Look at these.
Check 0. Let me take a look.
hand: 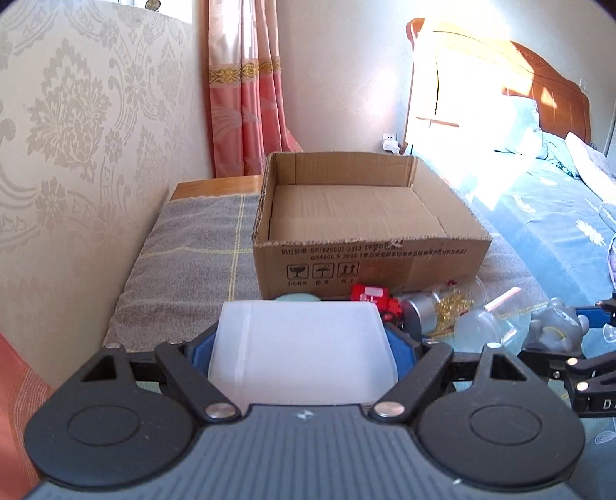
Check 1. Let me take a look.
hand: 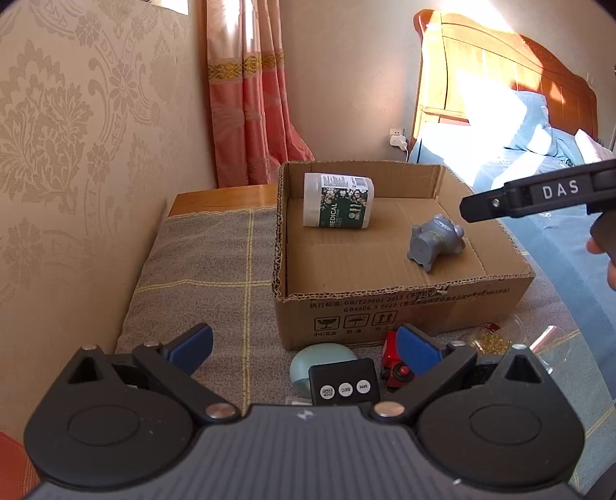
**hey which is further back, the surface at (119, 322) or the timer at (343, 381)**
The surface at (119, 322).

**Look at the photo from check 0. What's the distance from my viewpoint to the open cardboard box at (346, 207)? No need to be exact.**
16 inches.

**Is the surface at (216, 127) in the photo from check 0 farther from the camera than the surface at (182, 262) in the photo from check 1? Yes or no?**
Yes.

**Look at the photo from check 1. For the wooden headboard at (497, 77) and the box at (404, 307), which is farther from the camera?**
The wooden headboard.

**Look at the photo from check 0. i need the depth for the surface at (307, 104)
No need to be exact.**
52 inches.

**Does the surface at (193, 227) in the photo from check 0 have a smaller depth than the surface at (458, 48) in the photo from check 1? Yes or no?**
Yes.

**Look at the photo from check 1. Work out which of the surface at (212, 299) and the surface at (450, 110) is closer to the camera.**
The surface at (212, 299).

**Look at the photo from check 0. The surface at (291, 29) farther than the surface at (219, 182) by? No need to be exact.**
21 inches.

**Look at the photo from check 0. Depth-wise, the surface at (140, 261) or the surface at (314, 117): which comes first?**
The surface at (140, 261).

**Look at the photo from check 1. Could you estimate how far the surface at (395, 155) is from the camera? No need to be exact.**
59 inches.

